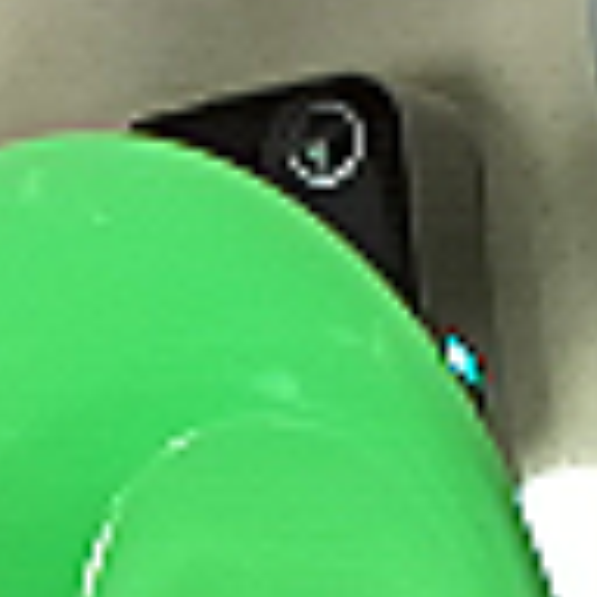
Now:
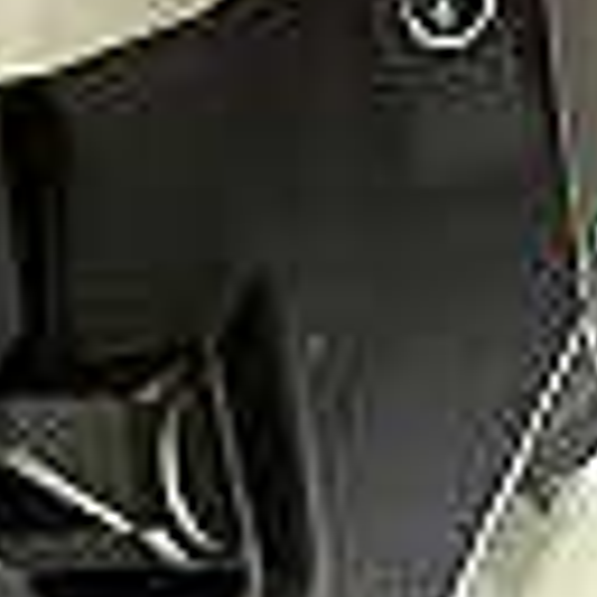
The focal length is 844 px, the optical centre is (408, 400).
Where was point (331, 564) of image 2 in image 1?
out of view
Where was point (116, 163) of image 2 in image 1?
hidden
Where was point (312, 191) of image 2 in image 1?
hidden
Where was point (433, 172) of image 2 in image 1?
hidden
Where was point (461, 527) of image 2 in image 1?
out of view
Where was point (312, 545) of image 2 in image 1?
out of view
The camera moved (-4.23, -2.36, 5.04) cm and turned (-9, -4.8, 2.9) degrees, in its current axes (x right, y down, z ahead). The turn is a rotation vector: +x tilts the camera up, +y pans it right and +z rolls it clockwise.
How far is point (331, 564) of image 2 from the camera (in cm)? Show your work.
Same point in image 1: out of view, so can't triangulate
Estimated depth: about 52.8 cm
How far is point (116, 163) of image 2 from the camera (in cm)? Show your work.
Same point in image 1: hidden, so can't triangulate
Estimated depth: about 63.6 cm
